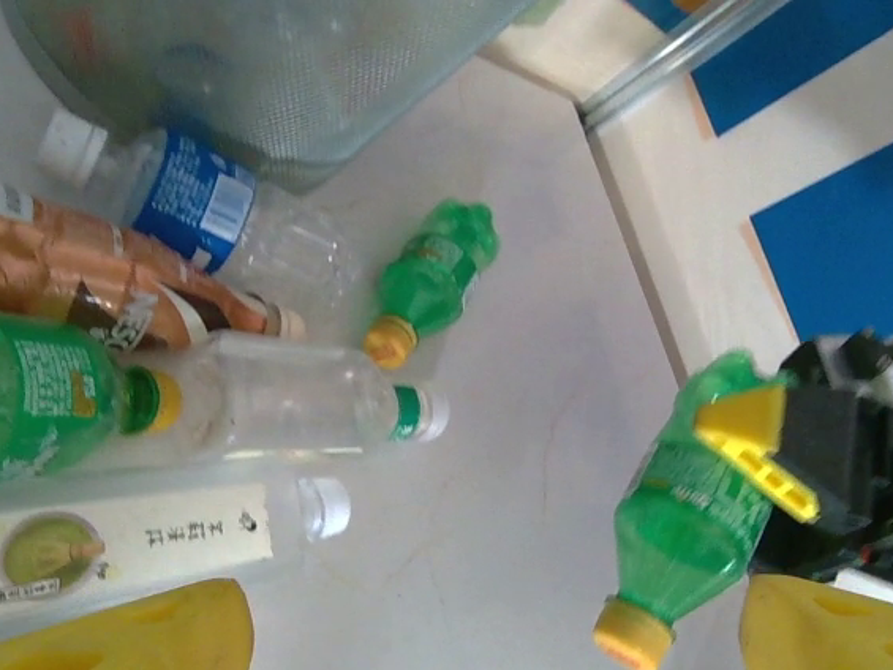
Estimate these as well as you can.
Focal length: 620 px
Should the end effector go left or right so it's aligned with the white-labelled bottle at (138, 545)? left
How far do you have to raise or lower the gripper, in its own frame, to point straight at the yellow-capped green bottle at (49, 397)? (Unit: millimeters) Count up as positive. -26
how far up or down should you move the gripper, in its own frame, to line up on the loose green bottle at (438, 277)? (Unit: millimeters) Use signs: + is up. -45
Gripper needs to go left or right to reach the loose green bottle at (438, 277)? left
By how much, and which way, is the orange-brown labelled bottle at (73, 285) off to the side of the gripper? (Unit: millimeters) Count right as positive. -168
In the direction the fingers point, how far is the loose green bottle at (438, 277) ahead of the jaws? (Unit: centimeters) 32.7
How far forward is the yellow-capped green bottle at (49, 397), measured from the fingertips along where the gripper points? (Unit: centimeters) 11.8
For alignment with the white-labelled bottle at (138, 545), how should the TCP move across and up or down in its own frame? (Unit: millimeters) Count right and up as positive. -131, -84
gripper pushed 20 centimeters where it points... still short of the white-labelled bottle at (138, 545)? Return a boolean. false
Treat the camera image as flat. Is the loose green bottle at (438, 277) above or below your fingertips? above
